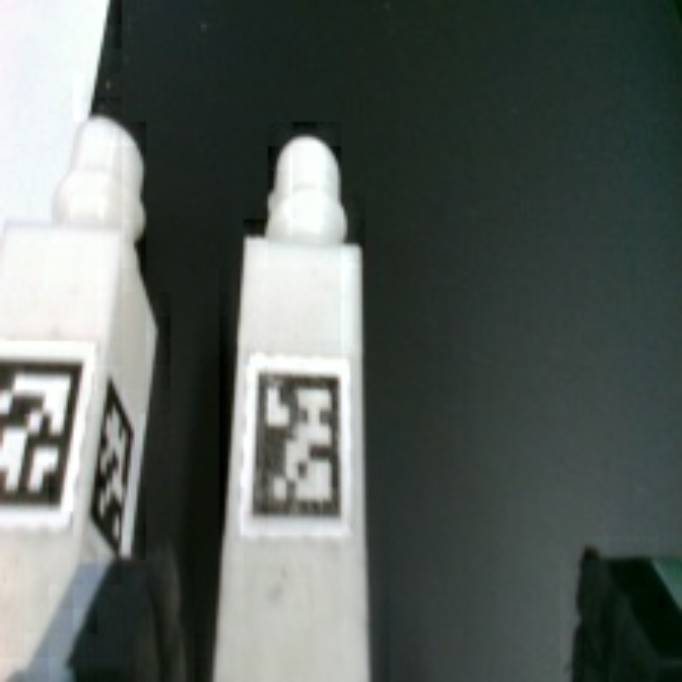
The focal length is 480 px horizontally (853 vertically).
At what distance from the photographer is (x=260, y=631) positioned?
9.8 centimetres

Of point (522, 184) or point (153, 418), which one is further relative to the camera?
point (522, 184)

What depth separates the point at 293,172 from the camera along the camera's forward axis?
0.468ft

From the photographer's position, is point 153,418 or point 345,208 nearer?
point 153,418

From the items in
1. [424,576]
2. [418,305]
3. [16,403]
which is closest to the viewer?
[16,403]

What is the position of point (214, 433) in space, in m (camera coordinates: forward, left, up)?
(0.143, 0.039, -0.016)

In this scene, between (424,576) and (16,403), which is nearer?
(16,403)

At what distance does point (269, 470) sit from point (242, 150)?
8.8 cm

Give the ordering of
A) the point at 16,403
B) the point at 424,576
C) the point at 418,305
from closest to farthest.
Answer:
the point at 16,403, the point at 424,576, the point at 418,305

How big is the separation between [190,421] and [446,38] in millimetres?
133

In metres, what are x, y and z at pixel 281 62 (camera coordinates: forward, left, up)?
(0.188, 0.025, 0.060)

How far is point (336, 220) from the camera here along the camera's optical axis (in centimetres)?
13.9

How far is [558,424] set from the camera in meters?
0.15

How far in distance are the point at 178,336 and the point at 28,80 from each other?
0.09 m

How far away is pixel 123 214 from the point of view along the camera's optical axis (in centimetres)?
13.8

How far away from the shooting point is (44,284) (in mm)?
118

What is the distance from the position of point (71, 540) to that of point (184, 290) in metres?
0.06

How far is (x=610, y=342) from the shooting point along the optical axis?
0.16m

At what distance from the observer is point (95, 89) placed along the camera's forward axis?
0.18m

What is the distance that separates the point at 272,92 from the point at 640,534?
0.15 meters

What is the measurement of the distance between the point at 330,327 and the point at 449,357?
0.169ft

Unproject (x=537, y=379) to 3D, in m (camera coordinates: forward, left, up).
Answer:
(0.156, -0.062, -0.008)

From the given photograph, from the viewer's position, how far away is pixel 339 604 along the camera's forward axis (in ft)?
0.33
